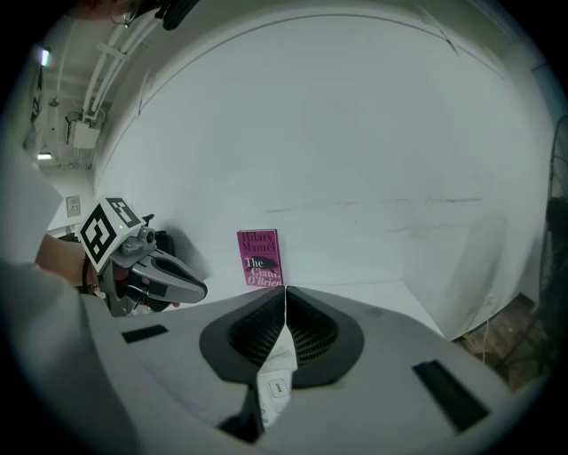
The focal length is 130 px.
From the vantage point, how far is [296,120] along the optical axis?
0.412 metres

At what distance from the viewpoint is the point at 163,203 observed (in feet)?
2.139

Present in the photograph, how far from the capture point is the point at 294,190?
46.2 centimetres

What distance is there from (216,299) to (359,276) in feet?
1.879

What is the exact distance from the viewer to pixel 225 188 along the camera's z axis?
525 mm

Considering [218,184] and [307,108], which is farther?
[218,184]

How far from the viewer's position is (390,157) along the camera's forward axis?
0.362 meters

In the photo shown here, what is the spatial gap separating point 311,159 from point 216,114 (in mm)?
505

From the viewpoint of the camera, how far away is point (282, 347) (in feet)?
0.875

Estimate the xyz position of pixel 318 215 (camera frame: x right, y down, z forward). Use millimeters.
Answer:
(114, -32, 458)

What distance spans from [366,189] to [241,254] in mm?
530

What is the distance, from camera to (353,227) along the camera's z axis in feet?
1.432

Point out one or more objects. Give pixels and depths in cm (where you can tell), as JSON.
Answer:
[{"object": "book", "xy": [260, 259], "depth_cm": 51.4}, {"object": "pack", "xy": [277, 378]}]

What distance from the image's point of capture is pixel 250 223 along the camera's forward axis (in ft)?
1.721

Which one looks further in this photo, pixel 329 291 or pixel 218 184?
pixel 218 184

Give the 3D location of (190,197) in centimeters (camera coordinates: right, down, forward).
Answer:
(-47.7, -13.5, 58.4)

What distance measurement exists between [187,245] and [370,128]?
997mm

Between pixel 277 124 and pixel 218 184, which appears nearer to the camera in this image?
pixel 277 124
